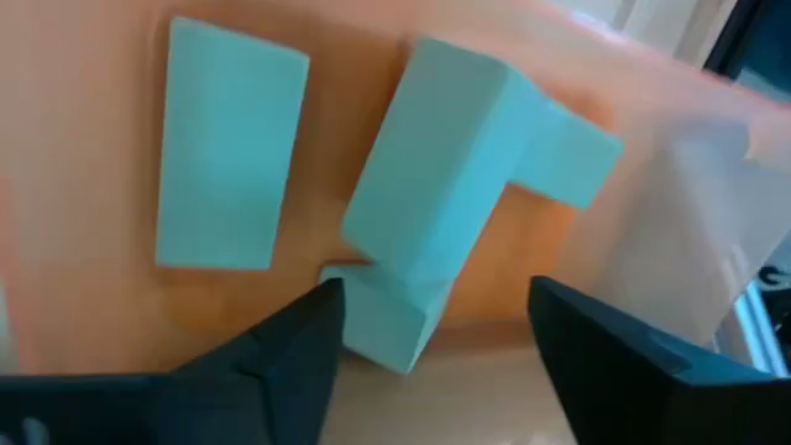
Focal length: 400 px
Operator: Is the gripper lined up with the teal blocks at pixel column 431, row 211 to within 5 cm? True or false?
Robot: True
